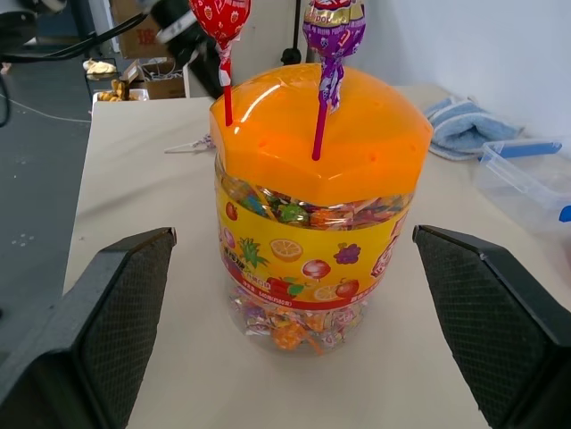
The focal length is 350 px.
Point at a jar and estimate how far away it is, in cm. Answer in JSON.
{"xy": [310, 230], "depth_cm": 19.7}
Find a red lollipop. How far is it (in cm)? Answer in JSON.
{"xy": [223, 18], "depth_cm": 15.5}
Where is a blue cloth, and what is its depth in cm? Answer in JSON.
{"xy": [462, 125], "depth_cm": 59.0}
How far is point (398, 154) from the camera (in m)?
0.181
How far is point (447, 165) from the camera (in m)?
0.559
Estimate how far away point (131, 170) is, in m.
0.483
